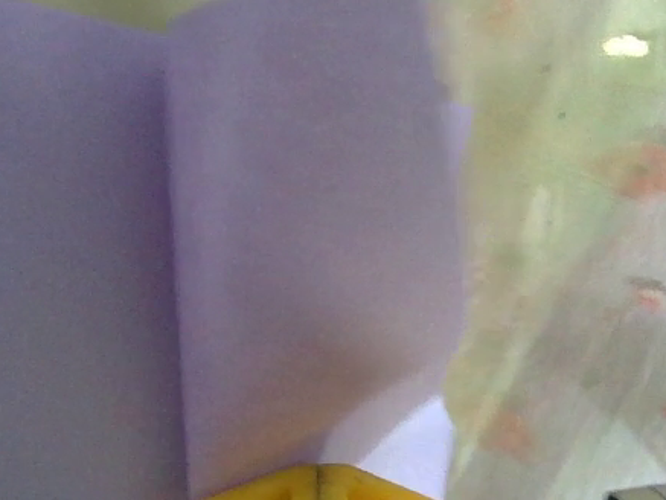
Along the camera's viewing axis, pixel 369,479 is 3.3 inches out.
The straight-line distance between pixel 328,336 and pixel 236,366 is 0.6 inches.
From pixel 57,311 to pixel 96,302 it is 0.2 inches.
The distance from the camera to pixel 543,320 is 7.0 inches.
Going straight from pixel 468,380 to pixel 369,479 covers 2.8 inches.
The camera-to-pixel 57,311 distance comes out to 2.5 inches.
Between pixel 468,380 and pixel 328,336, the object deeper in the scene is pixel 468,380.
